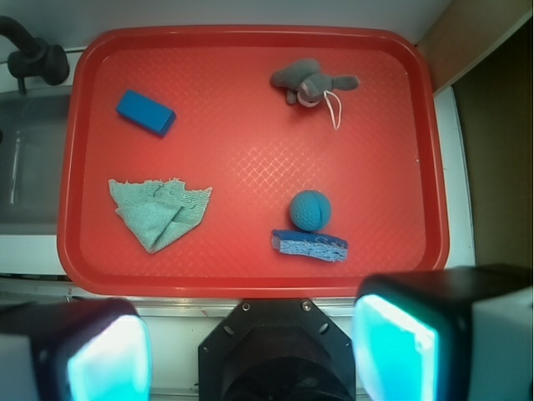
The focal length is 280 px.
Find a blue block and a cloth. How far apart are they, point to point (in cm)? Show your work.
Blue block: at (146, 112), depth ~ 29.0 cm
Cloth: at (158, 212), depth ~ 27.3 cm
Difference across the image ~ 10.9 cm
Depth difference = 29.0 - 27.3 = 1.7 cm
Total distance = sqrt(difference across the image**2 + depth difference**2) = sqrt(10.9**2 + 1.7**2) = 11.0 cm
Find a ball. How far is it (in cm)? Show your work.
Position in the image: (311, 210)
Edge pixels: (289, 211), (331, 211)
Size in pixels = 331 - 289 = 42 px
Actual size ~ 3.9 cm
Distance from the camera = focal length * actual size / size in pixels = 280 * 3.9 / 42 = 26.0 cm
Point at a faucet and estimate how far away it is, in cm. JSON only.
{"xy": [33, 59], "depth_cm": 27.6}
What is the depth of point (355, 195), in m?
0.294
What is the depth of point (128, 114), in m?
0.291
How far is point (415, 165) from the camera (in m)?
0.300
